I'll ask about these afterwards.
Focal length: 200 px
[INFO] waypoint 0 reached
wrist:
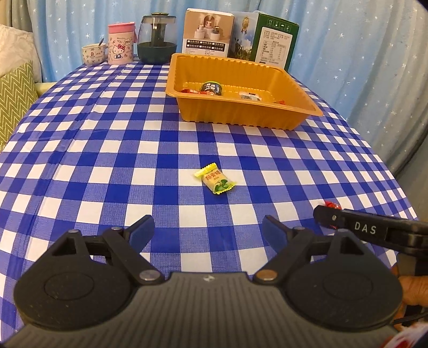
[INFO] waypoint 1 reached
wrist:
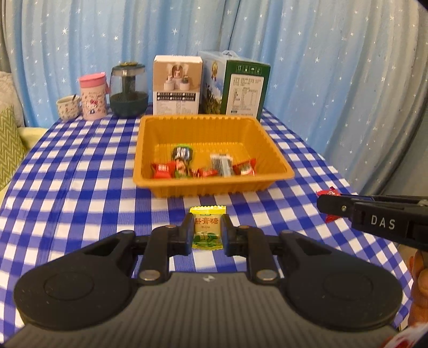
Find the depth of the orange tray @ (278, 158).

Around 37.1 cm.

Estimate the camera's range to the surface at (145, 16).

Around 59.7 cm.

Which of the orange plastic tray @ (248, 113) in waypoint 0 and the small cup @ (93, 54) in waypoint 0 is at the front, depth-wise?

The orange plastic tray.

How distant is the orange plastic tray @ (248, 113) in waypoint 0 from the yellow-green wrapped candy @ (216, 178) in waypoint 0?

Around 14.3 cm.

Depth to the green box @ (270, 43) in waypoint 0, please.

Around 42.8 cm.

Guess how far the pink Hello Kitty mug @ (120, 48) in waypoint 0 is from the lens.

Around 49.5 cm.

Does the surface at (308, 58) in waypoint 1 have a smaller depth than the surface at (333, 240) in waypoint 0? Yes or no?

No.

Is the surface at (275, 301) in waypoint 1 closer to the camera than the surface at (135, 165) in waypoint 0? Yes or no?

Yes.

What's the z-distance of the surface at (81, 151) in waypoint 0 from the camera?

Around 24.4 cm.

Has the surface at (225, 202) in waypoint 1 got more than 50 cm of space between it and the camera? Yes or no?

No.

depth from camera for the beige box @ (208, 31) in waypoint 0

Around 46.3 cm.

